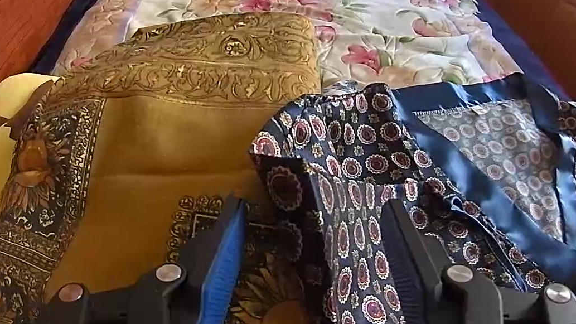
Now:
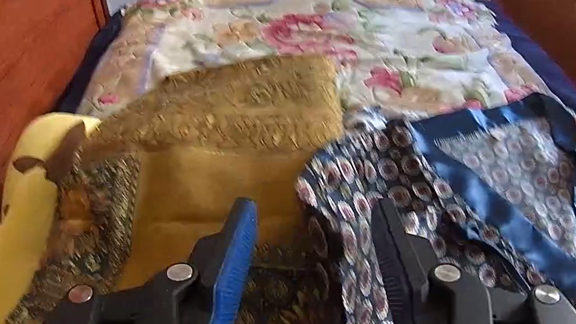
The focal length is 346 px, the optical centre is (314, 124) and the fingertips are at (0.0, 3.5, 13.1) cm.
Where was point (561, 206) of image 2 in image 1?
[542, 187]
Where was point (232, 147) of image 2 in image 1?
[202, 97]
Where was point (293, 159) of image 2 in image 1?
[265, 112]
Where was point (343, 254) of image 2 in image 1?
[318, 216]
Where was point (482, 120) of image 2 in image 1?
[463, 95]
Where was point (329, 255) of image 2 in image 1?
[301, 215]
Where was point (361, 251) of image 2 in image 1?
[337, 215]
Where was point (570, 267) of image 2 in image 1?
[552, 249]
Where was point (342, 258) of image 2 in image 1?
[318, 222]
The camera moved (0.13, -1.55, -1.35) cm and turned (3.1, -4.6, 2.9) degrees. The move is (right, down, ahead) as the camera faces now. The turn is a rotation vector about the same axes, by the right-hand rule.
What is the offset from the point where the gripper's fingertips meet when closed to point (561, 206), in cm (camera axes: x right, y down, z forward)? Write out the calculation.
Same point in image 1: (542, 187)
Lens distortion: too large to triangulate
Depth by eye: about 24.0 cm
Right of the camera: about 21.6 cm
Down from the camera: about 7.2 cm
Offset = (right, down, depth) - fingertips = (21.6, 7.2, 24.0) - (0.0, 3.5, 13.1) = (21.6, 3.7, 10.9) cm
Between the fingers? no
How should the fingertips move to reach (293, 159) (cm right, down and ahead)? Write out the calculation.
Same point in image 1: (265, 112)
Lens distortion: small
Corrected for the turn = (265, 112) rotated by (-3.1, 4.6, -2.9) degrees = (293, 133)
Shift in y = 133 - 159 = -26 px
Pixels from centre = 133 - 124 = 9 px
Depth = (focal length * move down - pixels from centre * move ahead) / shift = (346 * (-1.55) - 9 * (-1.35)) / (-26) = (-536.3 - (-12.15)) / (-26) = -524.15 / (-26) = 20.2 cm
Right of the camera = (x - centre x) * depth / focal length = (293 - 314) * 20.2 / 346 = -1.2 cm
Down from the camera = (y - centre y) * depth / focal length = (159 - 124) * 20.2 / 346 = 2.0 cm
Offset = (right, down, depth) - fingertips = (-1.2, 2.0, 20.2) - (0.0, 3.5, 13.1) = (-1.2, -1.5, 7.1) cm
Between the fingers? no
